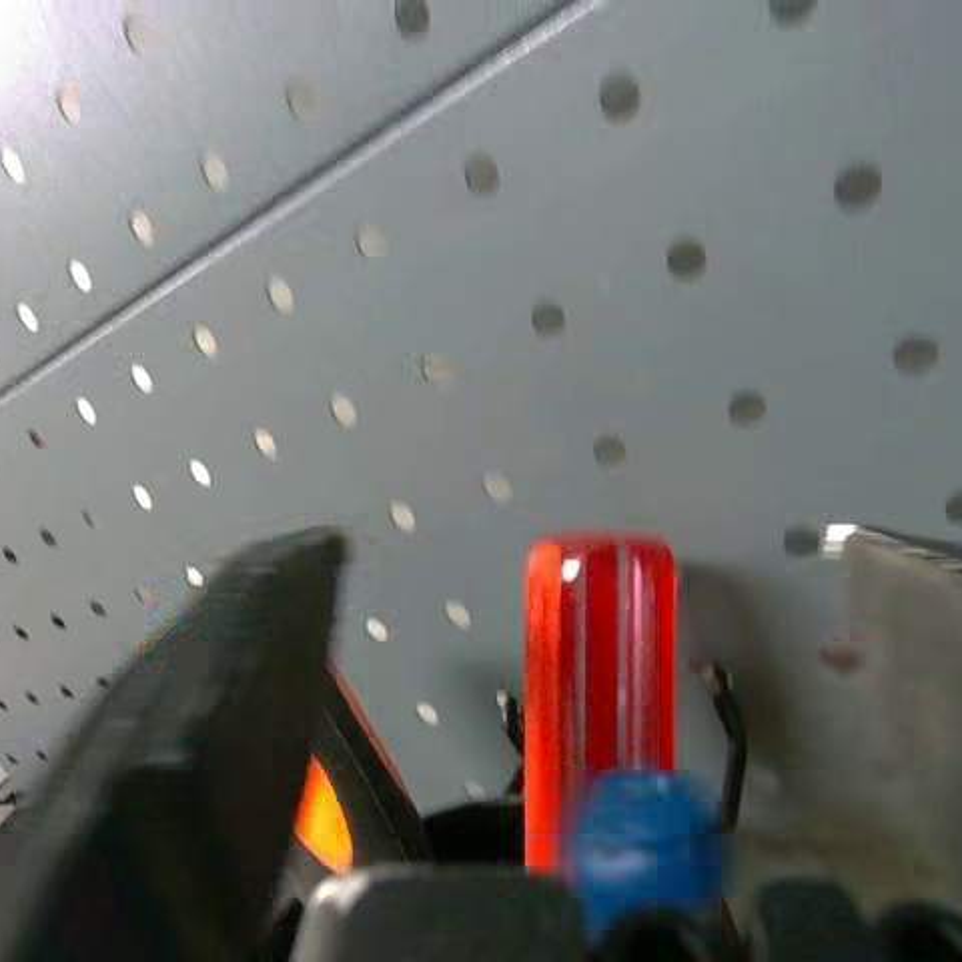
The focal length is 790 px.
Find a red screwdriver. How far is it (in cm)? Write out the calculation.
Pixel: (600, 662)
Endpoints: (524, 702), (676, 702)
Span in the image = 676 - 524 = 152 px
Real span ≈ 2.4 cm
Distance = focal length · real span / span in the image = 790 · 2.4 / 152 = 12.5 cm
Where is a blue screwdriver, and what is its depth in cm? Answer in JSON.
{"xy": [638, 842], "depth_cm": 10.5}
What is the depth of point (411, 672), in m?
0.186
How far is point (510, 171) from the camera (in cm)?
12.7
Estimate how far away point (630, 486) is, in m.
0.143
